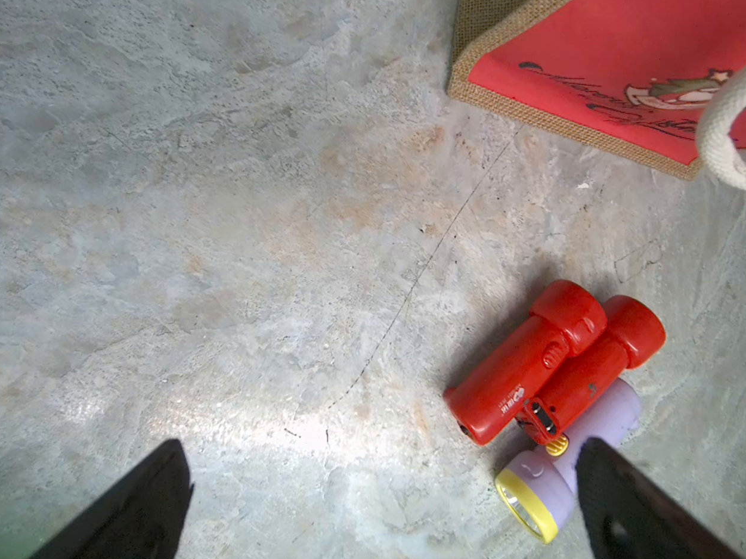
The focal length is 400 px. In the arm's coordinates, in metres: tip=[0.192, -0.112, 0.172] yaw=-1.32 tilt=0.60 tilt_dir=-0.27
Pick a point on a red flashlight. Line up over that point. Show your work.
Red flashlight: at (565, 323)
Going straight down, the gripper lands at: (295, 321)
Gap right in the image ≈ 0.175 m
Gap up in the image ≈ -0.005 m
Image right, in the arm's axes = (cos(yaw), sin(yaw)) = (cos(-1.32), sin(-1.32)) = (0.248, -0.969)
Image up, in the arm's axes = (-sin(yaw), cos(yaw)) = (0.969, 0.248)
Move = gap right * image right + gap up * image up = 0.175 * (0.248, -0.969) + (-0.005) * (0.969, 0.248) = (0.039, -0.171) m
Target = tip + move = (0.192, -0.112) + (0.039, -0.171) = (0.231, -0.283) m
Length of the move = sqrt(0.039^2 + (-0.171)^2) = 0.175 m
Already lined up (within 0.02 m)? 0.175 >= 0.02, so no
